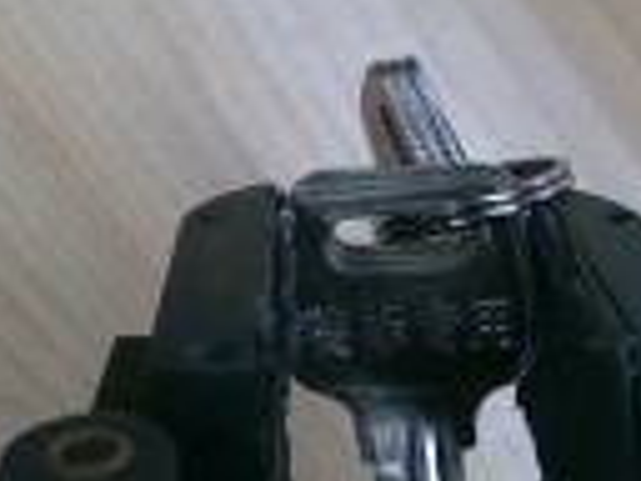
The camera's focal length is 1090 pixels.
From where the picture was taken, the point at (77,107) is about 18 cm away.
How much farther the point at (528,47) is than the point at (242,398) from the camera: 11 cm.
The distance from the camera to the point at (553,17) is 18 cm.
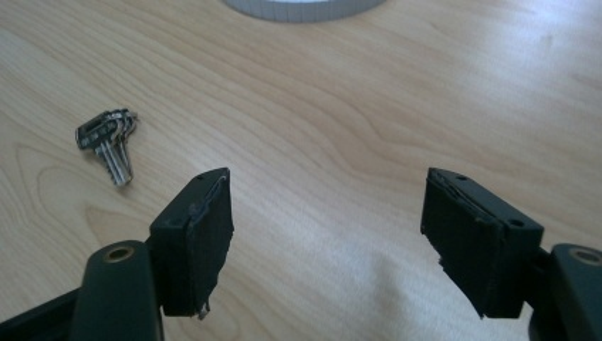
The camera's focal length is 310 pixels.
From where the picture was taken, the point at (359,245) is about 14 cm away.
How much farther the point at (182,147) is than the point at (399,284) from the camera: 4 cm.
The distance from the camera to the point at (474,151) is 16 cm.
